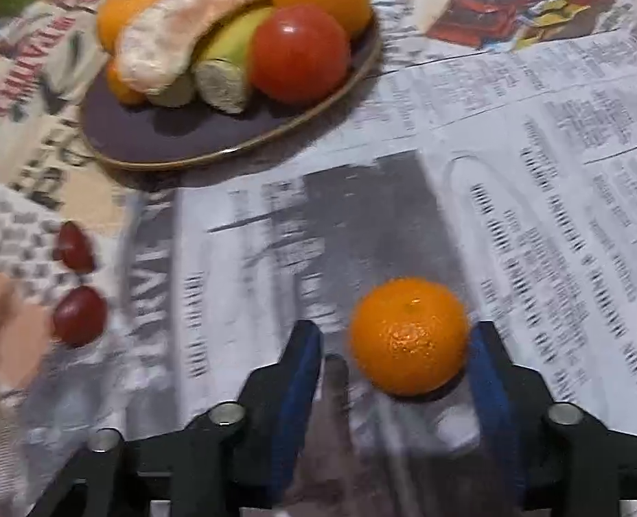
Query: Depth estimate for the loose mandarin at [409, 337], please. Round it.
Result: About 0.11 metres
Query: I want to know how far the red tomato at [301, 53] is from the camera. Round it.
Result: About 0.17 metres
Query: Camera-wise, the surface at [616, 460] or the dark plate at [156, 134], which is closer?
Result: The surface at [616, 460]
